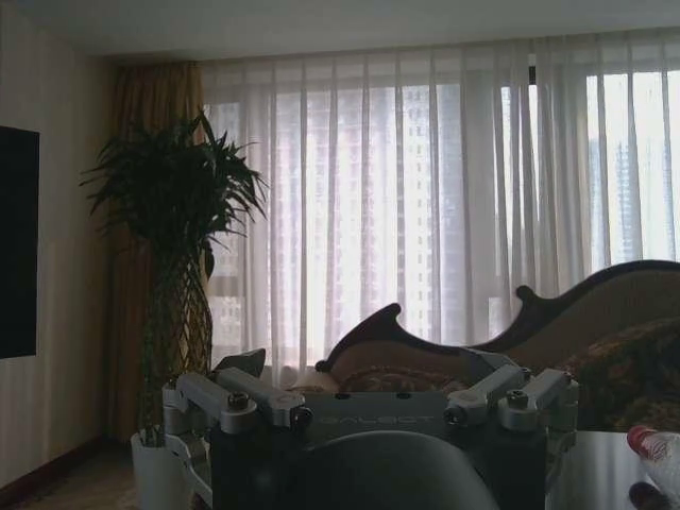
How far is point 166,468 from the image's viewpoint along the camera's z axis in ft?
5.30

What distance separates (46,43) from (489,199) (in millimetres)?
2384

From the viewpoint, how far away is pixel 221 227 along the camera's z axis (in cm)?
187.8

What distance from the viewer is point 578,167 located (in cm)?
230.2

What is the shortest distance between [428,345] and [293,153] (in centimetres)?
139.0

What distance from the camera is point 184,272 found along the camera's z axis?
1803mm

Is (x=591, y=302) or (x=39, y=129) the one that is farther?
(x=39, y=129)

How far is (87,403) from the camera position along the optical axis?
2299mm

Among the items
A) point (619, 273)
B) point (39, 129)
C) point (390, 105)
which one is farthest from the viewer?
point (390, 105)

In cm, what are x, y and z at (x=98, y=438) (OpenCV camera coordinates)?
(-138.2, 102.0, 236.0)

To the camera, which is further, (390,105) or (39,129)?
(390,105)

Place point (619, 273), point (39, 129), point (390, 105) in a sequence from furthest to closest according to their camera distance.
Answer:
point (390, 105) > point (39, 129) > point (619, 273)

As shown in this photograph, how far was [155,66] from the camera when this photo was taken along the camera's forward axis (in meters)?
2.47

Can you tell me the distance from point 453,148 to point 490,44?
630 millimetres

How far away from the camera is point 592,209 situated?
7.484 ft

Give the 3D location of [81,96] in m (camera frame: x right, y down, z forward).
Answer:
(-1.394, -0.877, 2.227)

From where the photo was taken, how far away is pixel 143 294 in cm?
236.0

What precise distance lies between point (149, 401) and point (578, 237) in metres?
2.27

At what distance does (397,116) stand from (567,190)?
1035 millimetres

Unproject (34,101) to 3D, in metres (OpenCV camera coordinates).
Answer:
(-1.437, -0.741, 1.947)

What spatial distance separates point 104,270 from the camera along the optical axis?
2.42 metres

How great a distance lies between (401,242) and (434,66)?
3.397ft

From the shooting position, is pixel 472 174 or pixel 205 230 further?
pixel 472 174
